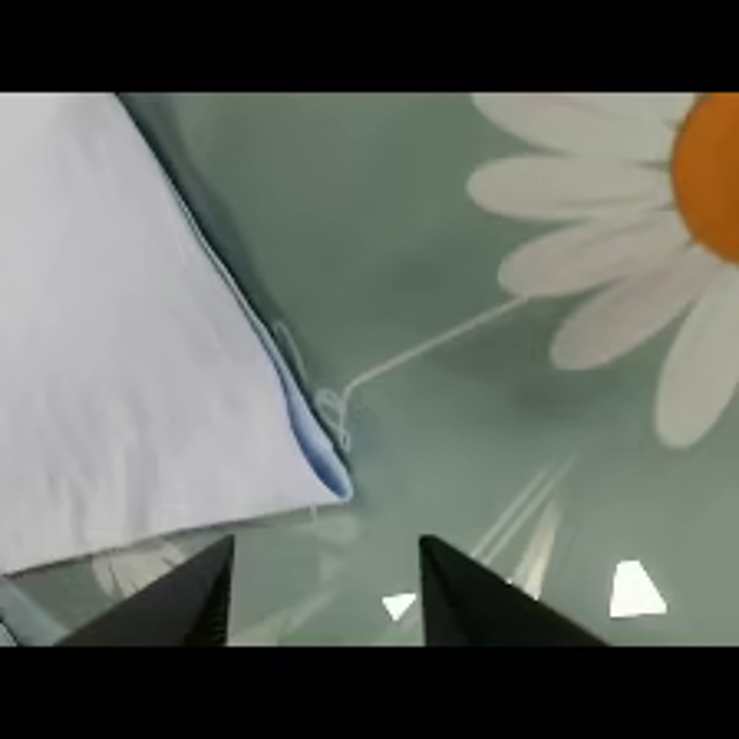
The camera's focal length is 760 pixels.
Between point x=268, y=519 and point x=734, y=552, which is nearer the lens?

point x=734, y=552

Point x=54, y=136: more than 10 cm from the lens or not? Reply YES or NO.

YES

What's the camera depth reading for point x=404, y=176?

18.0 cm

